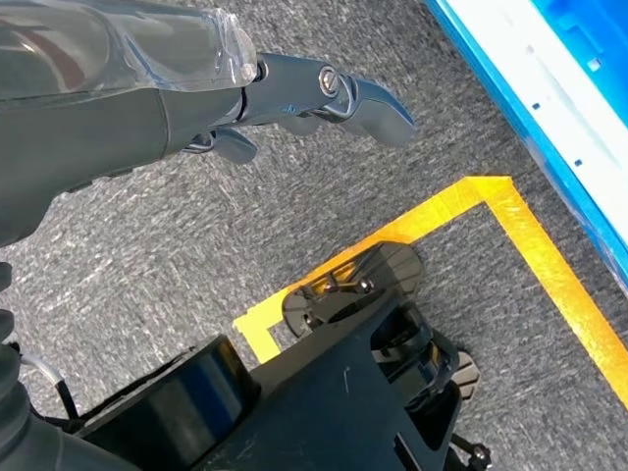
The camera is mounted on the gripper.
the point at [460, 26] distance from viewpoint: 0.328m
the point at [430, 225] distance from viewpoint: 0.565m
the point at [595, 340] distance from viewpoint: 0.530m
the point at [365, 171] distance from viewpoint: 0.578m
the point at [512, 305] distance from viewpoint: 0.551m
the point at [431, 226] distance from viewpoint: 0.565m
